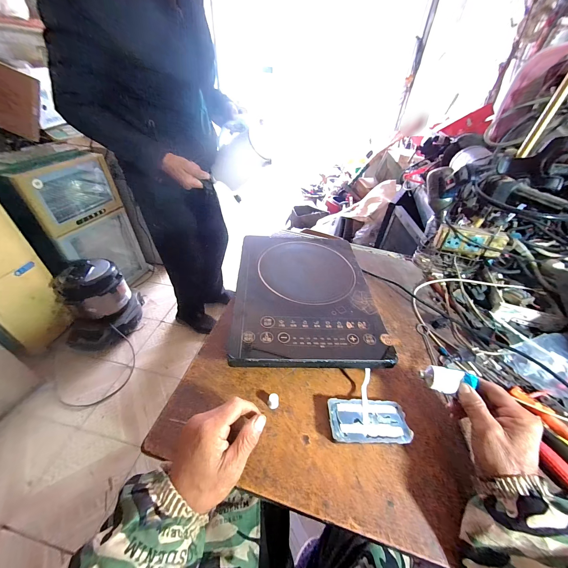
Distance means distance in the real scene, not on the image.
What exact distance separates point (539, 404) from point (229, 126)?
1.128 meters

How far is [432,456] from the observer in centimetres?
34.9

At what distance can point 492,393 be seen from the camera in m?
0.325

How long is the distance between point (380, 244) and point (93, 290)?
59.51 inches

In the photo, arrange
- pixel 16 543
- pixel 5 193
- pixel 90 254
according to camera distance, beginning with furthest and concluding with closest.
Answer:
pixel 90 254 → pixel 5 193 → pixel 16 543

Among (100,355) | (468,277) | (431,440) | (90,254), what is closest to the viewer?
(431,440)

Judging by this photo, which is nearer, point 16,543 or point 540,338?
point 540,338

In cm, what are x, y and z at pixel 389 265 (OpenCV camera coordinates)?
(29.6, -5.3, 69.2)

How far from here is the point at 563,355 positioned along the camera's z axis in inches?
18.21

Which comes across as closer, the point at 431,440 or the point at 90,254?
the point at 431,440

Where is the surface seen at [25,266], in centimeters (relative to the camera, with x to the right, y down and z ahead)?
(-119.4, -8.1, 113.4)

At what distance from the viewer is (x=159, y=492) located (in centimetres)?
26.2

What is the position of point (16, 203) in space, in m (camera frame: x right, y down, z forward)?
(-1.175, -0.353, 1.081)

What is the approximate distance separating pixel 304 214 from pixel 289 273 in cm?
192.8

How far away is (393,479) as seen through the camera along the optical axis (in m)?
0.326

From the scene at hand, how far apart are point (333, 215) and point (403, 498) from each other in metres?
2.005

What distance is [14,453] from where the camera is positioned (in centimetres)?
95.4

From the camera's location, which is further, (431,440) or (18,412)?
(18,412)

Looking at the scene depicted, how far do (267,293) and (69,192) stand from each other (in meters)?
1.525

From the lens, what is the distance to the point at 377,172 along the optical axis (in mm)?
2383

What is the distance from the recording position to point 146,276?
5.877 feet

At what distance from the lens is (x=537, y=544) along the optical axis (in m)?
0.243

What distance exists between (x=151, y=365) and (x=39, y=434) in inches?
17.88
